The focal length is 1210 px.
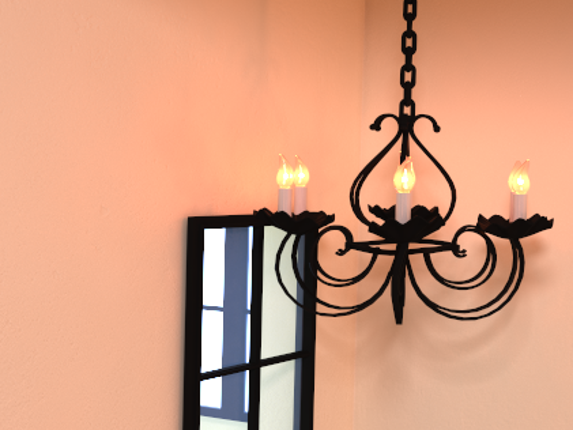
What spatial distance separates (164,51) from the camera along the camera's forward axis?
7.47ft

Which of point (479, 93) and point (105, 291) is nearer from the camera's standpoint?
point (105, 291)

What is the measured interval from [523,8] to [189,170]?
2.82 feet

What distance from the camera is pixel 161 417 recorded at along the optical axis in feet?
7.64

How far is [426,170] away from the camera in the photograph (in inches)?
110

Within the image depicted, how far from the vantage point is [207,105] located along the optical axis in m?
2.39

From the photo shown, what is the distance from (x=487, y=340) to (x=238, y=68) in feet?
2.77

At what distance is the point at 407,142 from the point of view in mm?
2308

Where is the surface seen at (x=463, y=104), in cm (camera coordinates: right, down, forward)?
(41, -25, 274)

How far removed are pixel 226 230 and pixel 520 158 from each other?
692mm

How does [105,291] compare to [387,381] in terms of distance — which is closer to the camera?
[105,291]

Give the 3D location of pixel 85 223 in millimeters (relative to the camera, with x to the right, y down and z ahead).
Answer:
(-345, 15, 2122)

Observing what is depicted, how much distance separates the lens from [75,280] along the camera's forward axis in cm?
211

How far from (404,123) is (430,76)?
54 centimetres

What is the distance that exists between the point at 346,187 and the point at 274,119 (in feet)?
1.11

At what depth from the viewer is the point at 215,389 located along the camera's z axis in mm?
2455

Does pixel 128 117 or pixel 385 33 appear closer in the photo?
pixel 128 117

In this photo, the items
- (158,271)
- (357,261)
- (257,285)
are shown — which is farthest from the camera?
(357,261)

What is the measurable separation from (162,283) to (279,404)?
499mm

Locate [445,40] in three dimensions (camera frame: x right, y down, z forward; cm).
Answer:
(37, -40, 276)

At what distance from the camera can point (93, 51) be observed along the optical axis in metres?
2.12

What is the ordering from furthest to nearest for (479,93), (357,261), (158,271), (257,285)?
1. (357,261)
2. (479,93)
3. (257,285)
4. (158,271)

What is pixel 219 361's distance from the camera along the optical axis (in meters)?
2.46
